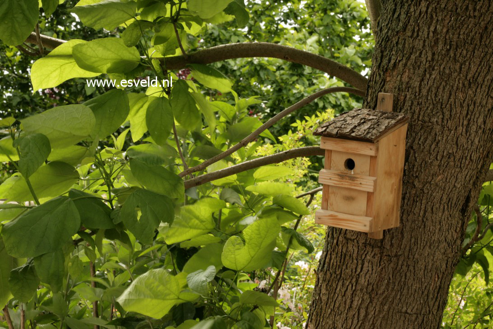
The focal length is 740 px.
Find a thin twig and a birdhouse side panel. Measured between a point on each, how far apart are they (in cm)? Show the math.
Thin twig: pixel (268, 125), depth ≈ 194.0 cm
Birdhouse side panel: pixel (389, 180), depth ≈ 188.7 cm
Gap in the image plane ≈ 33.9 cm
Depth gap = 194.0 − 188.7 = 5.3 cm
Straight-line distance = √(gap in the image plane² + depth gap²) = √(33.9² + 5.3²) = 34.3 cm
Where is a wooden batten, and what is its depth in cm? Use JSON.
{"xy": [343, 220], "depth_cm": 189.2}
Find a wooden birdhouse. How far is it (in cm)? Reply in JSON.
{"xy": [363, 169], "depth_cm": 188.7}
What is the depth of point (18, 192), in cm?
171.1
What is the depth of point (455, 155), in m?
1.904
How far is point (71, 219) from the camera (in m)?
1.530
